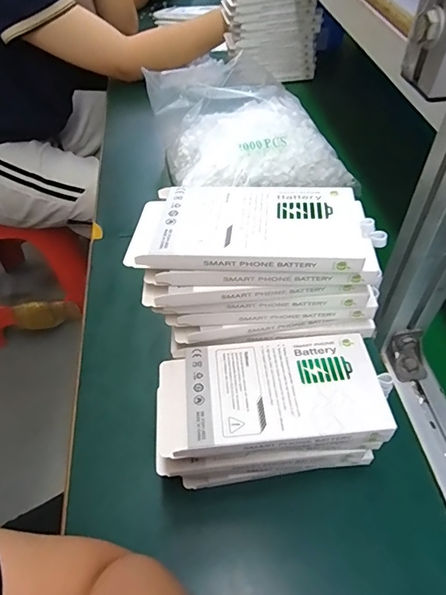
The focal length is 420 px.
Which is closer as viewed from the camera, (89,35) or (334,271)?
(334,271)

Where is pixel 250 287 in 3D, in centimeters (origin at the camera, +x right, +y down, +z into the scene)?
(1.8, -0.7, 27.9)

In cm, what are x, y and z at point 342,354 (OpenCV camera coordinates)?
(8.7, 4.1, 30.6)

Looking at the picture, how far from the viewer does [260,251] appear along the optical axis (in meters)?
0.261

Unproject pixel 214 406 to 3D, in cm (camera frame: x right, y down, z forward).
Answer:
(-0.6, 7.3, 28.2)

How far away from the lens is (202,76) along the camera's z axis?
0.631 m

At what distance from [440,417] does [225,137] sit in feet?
1.290

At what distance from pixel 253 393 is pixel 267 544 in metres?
0.140

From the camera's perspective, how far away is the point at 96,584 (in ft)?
0.724

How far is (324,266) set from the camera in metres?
0.257

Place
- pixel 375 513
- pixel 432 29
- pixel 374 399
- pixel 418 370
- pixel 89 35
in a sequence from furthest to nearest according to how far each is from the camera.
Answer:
1. pixel 89 35
2. pixel 418 370
3. pixel 375 513
4. pixel 374 399
5. pixel 432 29

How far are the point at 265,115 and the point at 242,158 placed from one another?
7.7 centimetres

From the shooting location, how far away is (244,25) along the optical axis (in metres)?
0.713

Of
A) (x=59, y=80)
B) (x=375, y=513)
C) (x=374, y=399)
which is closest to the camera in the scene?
(x=374, y=399)

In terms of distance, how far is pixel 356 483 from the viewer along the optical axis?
340 millimetres

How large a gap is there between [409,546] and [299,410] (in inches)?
5.52

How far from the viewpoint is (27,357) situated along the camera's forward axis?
3.756 feet

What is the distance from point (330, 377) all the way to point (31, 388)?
3.083 feet

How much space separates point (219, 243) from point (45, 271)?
133.7cm

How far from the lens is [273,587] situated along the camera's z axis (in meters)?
0.321

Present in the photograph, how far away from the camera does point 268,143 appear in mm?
521

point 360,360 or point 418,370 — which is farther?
point 418,370

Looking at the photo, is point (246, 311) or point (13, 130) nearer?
point (246, 311)
